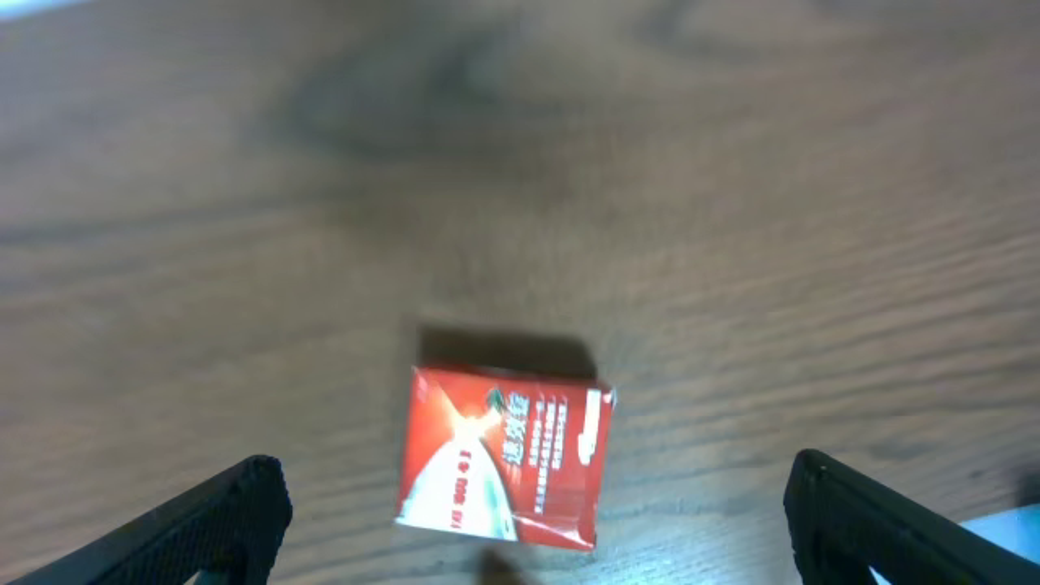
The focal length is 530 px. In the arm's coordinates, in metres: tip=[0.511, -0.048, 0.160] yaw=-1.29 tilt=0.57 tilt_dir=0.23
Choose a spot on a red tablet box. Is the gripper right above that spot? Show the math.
Red tablet box: pixel (507, 431)
Going straight down, the gripper lands at: (511, 407)
Offset right in the picture: about -0.001 m
Offset up in the picture: about -0.010 m
Picture right, in the arm's axes = (cos(yaw), sin(yaw)) = (cos(-1.29), sin(-1.29)) = (0.277, -0.961)
Picture up, in the arm's axes = (-sin(yaw), cos(yaw)) = (0.961, 0.277)
Move = offset right * picture right + offset up * picture up = -0.001 * (0.277, -0.961) + (-0.010) * (0.961, 0.277) = (-0.010, -0.002) m
New position = tip + move = (0.511, -0.048) + (-0.010, -0.002) = (0.501, -0.050) m
Distance to move = sqrt((-0.010)^2 + (-0.002)^2) = 0.010 m
Lined up (within 0.02 m)? 0.010 < 0.02, so yes
